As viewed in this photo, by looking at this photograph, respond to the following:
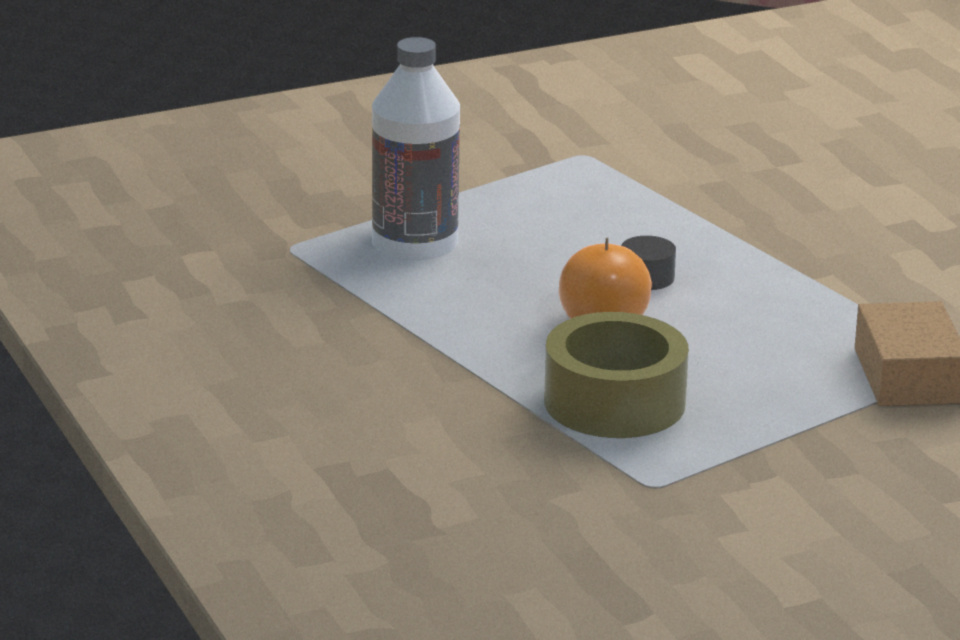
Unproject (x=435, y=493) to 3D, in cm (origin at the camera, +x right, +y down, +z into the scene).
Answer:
(-3.1, 12.2, 219.9)

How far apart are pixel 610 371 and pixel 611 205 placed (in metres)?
0.373

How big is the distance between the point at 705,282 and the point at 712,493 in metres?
0.319

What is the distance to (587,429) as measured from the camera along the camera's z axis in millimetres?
2269

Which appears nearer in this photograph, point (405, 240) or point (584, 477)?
point (584, 477)

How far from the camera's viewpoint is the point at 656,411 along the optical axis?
226.6 centimetres

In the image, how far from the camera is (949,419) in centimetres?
230.3

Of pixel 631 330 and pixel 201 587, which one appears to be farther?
pixel 631 330

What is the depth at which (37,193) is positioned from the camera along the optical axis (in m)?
2.610

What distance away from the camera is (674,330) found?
7.585 feet

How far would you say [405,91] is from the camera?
245.7 cm

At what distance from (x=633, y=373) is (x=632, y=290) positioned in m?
0.134

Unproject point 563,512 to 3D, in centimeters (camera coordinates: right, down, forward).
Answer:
(5.8, 13.4, 217.9)

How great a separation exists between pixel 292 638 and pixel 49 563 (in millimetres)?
1827

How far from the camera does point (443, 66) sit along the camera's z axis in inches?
112.46

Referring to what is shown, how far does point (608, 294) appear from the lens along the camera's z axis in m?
2.367

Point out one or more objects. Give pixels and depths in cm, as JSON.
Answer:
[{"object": "bottle", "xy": [415, 158], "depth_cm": 246.8}]

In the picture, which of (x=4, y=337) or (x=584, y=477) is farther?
(x=4, y=337)
